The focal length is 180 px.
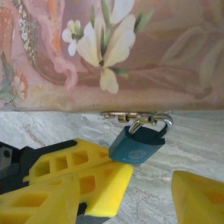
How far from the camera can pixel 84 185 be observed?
0.113 meters

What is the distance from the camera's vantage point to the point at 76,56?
7.0cm

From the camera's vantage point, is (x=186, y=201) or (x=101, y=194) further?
(x=101, y=194)

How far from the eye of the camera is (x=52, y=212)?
64 mm

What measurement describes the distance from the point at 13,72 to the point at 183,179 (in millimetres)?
104

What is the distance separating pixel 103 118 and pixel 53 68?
0.359 feet

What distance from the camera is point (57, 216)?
0.067 m

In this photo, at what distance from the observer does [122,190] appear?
0.121 meters

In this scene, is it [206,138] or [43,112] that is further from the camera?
[43,112]

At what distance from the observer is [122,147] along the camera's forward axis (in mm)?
98

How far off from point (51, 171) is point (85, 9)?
0.316ft

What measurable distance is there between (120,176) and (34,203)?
0.055 m

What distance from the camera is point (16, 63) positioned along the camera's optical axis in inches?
3.99

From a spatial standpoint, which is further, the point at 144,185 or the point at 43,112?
the point at 43,112

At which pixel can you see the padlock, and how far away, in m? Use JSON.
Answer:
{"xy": [137, 145], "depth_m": 0.096}

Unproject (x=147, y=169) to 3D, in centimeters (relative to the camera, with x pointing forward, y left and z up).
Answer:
(15.7, -3.1, -5.0)

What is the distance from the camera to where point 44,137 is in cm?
27.3

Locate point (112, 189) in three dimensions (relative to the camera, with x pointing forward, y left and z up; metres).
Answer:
(0.112, -0.001, -0.048)
